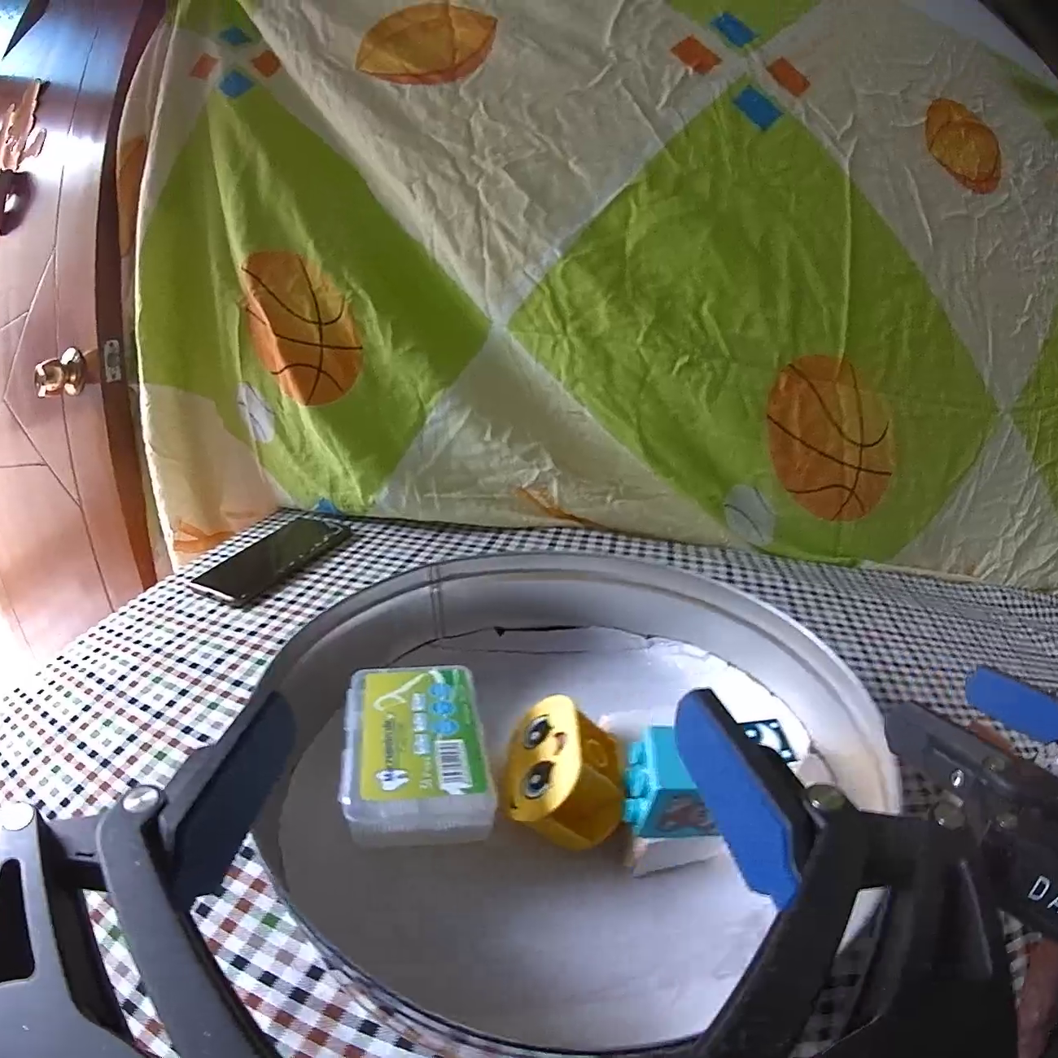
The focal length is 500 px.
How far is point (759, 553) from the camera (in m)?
0.455
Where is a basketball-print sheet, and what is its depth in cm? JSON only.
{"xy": [802, 277], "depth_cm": 30.9}
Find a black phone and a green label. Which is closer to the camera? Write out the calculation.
Black phone: at (268, 560), depth ≈ 42.2 cm
Green label: at (421, 747), depth ≈ 16.9 cm
Comparison: 16.9 < 42.2
Answer: green label
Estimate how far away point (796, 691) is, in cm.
22.2
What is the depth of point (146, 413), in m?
0.467
